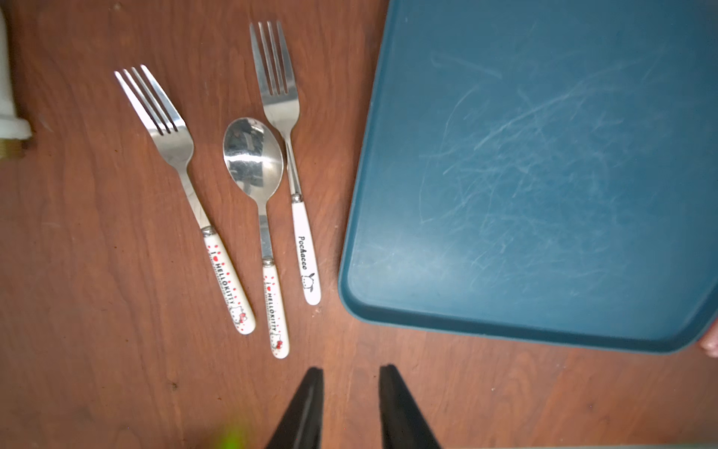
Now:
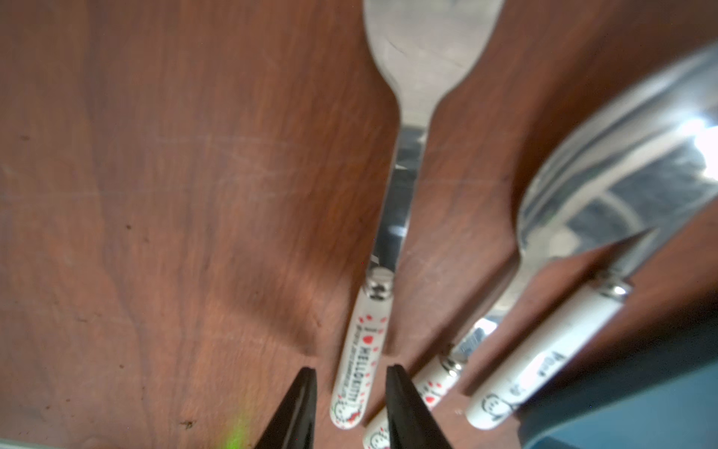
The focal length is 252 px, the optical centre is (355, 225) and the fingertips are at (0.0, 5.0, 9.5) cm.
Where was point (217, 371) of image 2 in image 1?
[174, 325]
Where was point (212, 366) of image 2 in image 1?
[170, 321]
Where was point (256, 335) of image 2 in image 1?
[183, 288]
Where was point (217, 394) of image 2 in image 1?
[181, 346]
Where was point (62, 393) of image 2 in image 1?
[99, 380]
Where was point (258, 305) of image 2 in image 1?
[176, 267]
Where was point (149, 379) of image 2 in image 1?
[142, 347]
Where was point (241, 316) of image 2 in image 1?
[171, 277]
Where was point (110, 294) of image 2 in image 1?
[114, 287]
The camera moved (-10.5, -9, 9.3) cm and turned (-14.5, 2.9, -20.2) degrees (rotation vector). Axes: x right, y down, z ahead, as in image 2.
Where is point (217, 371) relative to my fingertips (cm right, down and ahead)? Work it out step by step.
Same point in image 1: (174, 325)
Lens distortion: small
Without the rotation = (174, 325) rotated by (14.5, -2.9, 20.2) degrees = (148, 191)
Disparity in y = 191 − 371 = -180 px
Pixels from centre = 191 − 225 = -34 px
Depth = (focal length × move down − pixels from centre × move ahead) / disparity = (252 × (-9) − (-34) × 9.3) / (-180) = (-2268 − (-316.2)) / (-180) = -1951.8 / (-180) = 10.8 cm
Right of the camera ≈ -6.0 cm
Down from the camera ≈ 5.9 cm
Offset = (right, down, depth) − fingertips = (-6.0, 5.9, 10.8) − (0.0, 5.0, 9.5) = (-6.0, 0.9, 1.3) cm
Is that point where the fingertips would close? no
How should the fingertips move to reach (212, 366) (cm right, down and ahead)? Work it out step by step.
Same point in image 1: (170, 321)
Lens distortion: small
Without the rotation = (170, 321) rotated by (14.5, -2.9, 20.2) degrees = (145, 186)
Disparity in y = 186 − 366 = -180 px
Pixels from centre = 186 − 225 = -39 px
Depth = (focal length × move down − pixels from centre × move ahead) / disparity = (252 × (-9) − (-39) × 9.3) / (-180) = (-2268 − (-362.7)) / (-180) = -1905.3 / (-180) = 10.6 cm
Right of the camera ≈ -6.0 cm
Down from the camera ≈ 5.6 cm
Offset = (right, down, depth) − fingertips = (-6.0, 5.6, 10.6) − (0.0, 5.0, 9.5) = (-6.0, 0.6, 1.1) cm
Is that point where the fingertips would close? no
